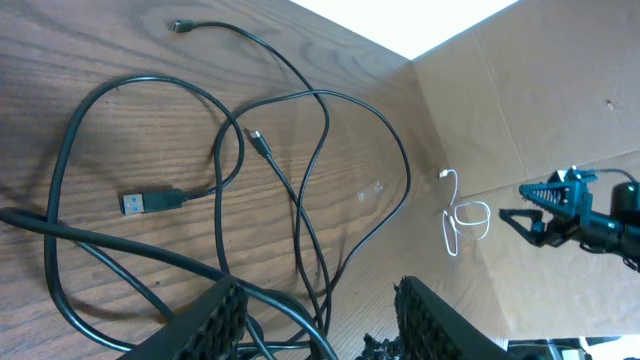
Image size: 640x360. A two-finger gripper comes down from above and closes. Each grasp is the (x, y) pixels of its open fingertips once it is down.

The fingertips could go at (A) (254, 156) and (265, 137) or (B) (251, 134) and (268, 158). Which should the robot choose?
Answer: A

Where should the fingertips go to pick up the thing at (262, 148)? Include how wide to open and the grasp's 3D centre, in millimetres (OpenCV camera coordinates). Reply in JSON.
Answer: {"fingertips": [[244, 154], [269, 134]], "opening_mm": 48, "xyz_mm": [-65, -37, 328]}

